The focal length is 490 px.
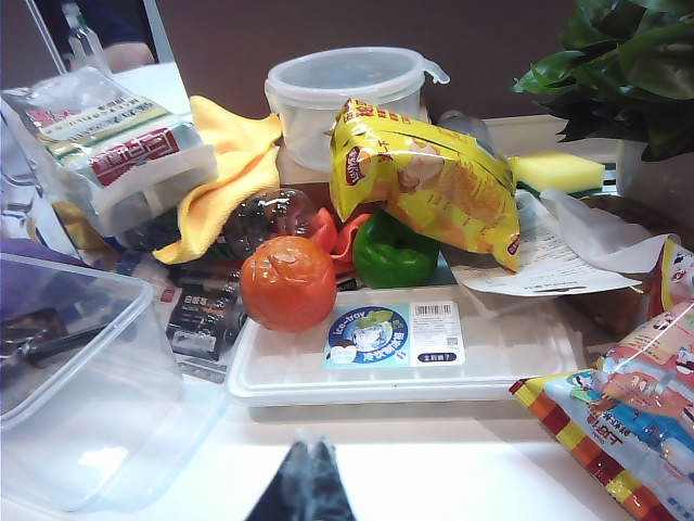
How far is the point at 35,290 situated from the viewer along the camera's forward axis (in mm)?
449

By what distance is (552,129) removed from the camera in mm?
646

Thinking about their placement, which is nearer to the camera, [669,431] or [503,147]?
[669,431]

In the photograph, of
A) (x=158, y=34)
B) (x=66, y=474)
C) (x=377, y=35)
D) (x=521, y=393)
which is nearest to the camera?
(x=521, y=393)

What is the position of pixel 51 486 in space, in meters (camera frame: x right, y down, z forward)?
(-0.216, 0.163, 0.352)

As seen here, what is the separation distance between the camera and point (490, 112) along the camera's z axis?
67.5cm

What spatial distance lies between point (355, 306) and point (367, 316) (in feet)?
0.052

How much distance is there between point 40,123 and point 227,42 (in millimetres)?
309

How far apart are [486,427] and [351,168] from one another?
0.206m

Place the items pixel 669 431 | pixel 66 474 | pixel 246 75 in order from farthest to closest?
pixel 246 75
pixel 66 474
pixel 669 431

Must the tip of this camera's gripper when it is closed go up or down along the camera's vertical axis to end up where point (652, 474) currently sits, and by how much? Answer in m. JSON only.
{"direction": "down", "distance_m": 0.077}

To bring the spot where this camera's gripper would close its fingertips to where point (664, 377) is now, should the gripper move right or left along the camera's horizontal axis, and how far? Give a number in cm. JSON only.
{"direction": "right", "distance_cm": 17.8}

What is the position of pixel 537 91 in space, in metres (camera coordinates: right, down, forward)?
(0.148, -0.134, 0.398)

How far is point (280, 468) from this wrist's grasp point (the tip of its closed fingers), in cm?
26.9

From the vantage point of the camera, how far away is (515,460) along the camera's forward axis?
32.2cm

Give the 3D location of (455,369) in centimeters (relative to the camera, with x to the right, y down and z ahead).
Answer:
(7.2, 7.8, 34.7)

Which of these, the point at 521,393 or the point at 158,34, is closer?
the point at 521,393

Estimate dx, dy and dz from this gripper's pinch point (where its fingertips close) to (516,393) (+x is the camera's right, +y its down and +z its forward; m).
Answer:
(0.113, 0.048, 0.218)

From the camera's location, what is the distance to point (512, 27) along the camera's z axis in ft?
2.003

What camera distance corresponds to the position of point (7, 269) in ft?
1.466

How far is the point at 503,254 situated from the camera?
394 millimetres

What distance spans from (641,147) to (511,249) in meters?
0.158

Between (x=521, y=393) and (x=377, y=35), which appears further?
(x=377, y=35)

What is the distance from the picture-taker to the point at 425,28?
62.8cm

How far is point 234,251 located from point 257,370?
12.8 centimetres

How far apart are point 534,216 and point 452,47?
29.8cm

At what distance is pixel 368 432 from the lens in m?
0.354
